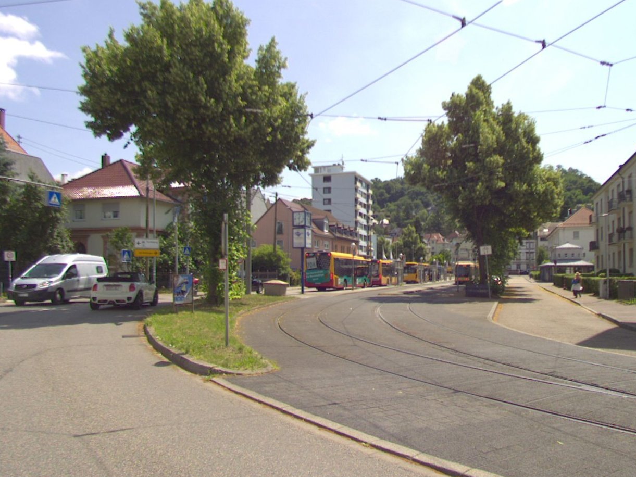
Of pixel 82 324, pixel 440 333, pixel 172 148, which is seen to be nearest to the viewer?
pixel 440 333

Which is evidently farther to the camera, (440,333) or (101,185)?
(101,185)

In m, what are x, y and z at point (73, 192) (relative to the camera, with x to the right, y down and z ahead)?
(-20.04, -3.59, 45.24)

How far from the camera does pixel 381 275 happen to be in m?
56.6

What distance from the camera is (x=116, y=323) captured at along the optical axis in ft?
47.3

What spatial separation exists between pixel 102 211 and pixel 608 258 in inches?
1862

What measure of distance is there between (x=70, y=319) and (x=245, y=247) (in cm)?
1087

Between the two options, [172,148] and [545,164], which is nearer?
[172,148]

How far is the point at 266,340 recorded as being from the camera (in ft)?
38.2

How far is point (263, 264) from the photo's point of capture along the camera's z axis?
188ft

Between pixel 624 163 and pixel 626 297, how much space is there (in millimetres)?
20654

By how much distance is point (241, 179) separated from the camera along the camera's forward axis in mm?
25549

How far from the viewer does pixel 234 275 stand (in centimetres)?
2079

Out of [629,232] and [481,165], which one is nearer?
[481,165]

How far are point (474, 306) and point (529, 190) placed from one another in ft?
38.3

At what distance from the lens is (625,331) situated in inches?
524

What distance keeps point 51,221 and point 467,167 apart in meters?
28.6

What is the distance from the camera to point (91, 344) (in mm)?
10578

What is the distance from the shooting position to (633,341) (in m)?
11.2

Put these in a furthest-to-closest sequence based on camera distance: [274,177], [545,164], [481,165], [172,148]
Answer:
[545,164] > [481,165] > [274,177] > [172,148]

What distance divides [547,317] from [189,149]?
14.4 meters

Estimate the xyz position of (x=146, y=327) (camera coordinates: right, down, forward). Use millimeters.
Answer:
(-3999, 2050, 12613)

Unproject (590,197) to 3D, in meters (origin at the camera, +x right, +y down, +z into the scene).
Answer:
(31.38, -4.65, 57.29)
